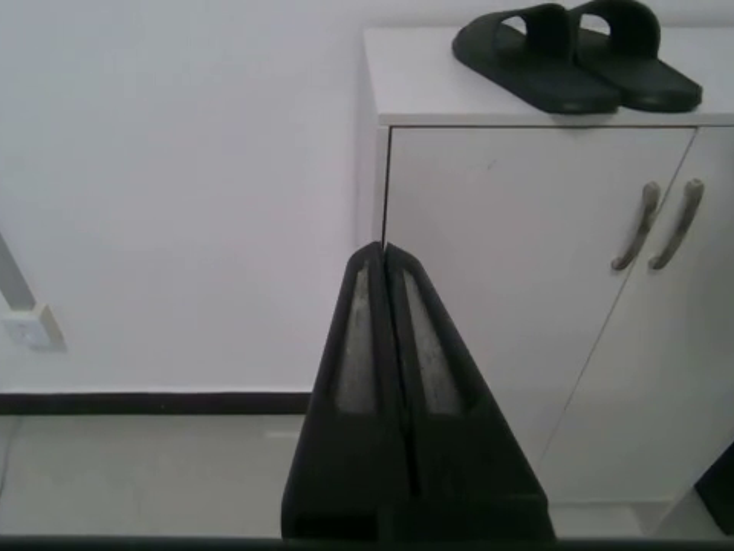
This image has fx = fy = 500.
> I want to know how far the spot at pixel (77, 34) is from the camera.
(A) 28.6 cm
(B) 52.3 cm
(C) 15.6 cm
(B) 52.3 cm
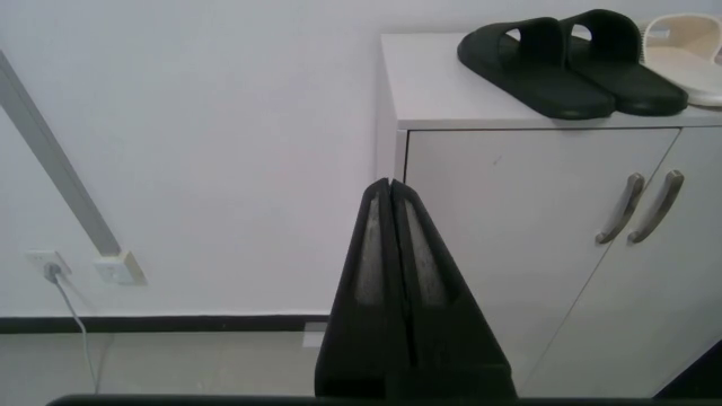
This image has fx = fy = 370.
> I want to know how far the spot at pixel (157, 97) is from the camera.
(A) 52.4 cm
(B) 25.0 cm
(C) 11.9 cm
(A) 52.4 cm
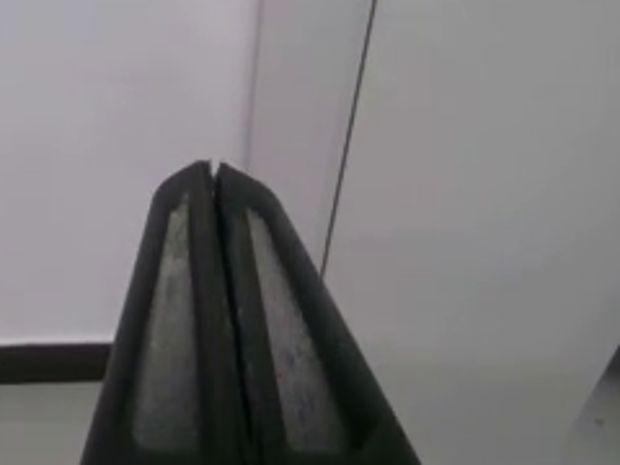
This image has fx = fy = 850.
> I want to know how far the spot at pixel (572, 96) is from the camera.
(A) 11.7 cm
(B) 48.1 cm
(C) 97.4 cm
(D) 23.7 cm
(B) 48.1 cm
